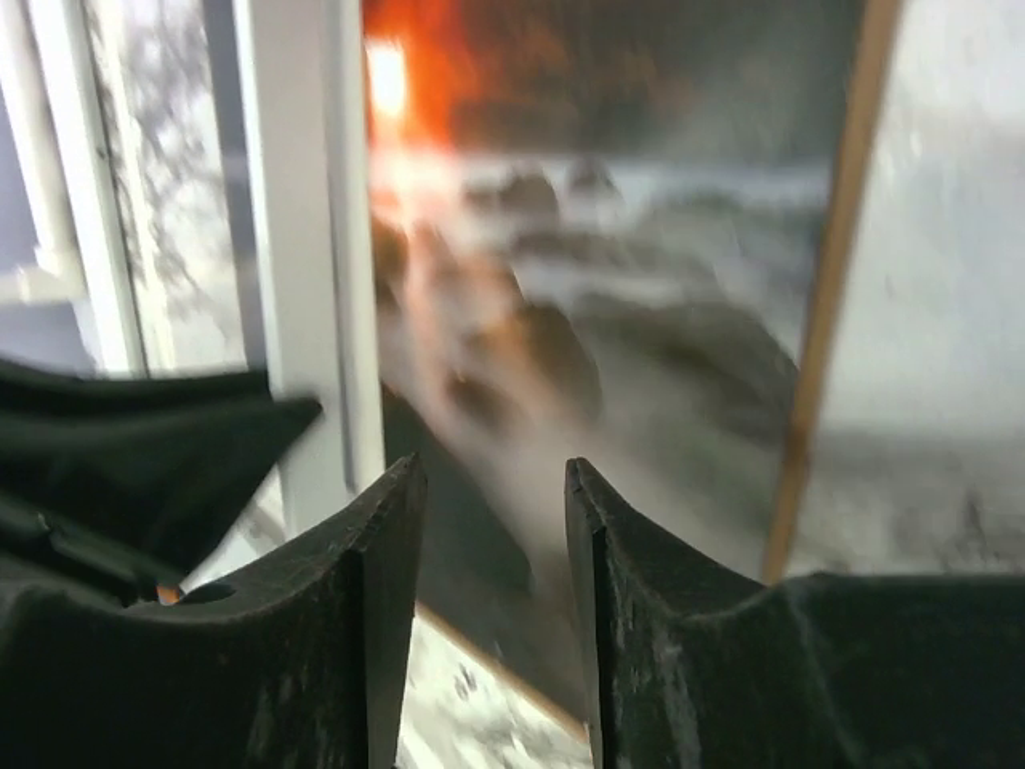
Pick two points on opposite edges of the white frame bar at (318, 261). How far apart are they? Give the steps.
Real size ≈ 4.0 cm
Endpoints: (259, 267), (369, 257)
Apparent size = √((369 − 259)² + (267 − 257)²) = 110 px
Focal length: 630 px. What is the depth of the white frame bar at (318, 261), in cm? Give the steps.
Depth = focal length × real size / apparent size = 630 × 4.0 / 110 = 22.9 cm
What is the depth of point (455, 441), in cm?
23.4
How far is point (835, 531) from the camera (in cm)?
14.5
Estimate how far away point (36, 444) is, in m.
0.191
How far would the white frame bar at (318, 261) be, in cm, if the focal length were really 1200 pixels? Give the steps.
Depth = focal length × real size / apparent size = 1200 × 4.0 / 110 = 43.6 cm
